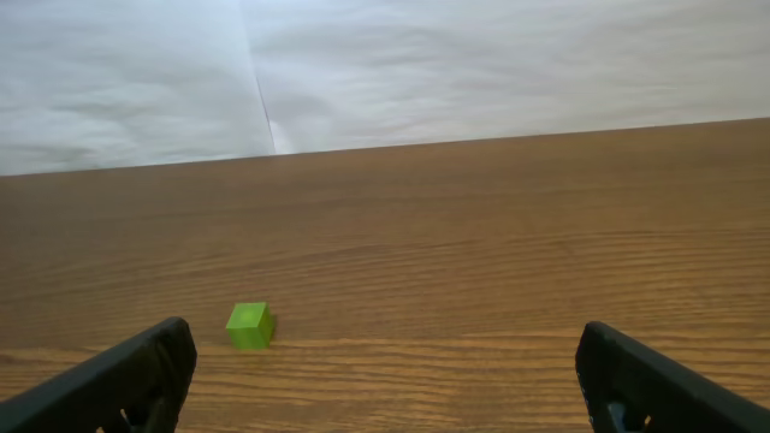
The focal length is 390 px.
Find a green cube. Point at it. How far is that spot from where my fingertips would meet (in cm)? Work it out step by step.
Where the fingertips would meet: pixel (387, 337), depth ~ 9.8 cm
Green cube: pixel (250, 325), depth ~ 30.4 cm
Forward = object depth - fingertip depth = 30.4 - 9.8 = 20.6 cm
Right of the fingertips ~ -10.5 cm
Down from the fingertips ~ 5.2 cm
Total distance = sqrt(forward**2 + right**2 + down**2) = sqrt(20.6**2 + (-10.5)**2 + 5.2**2) = 23.7 cm
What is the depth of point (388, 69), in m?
0.573
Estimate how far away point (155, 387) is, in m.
0.084
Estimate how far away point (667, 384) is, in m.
0.068
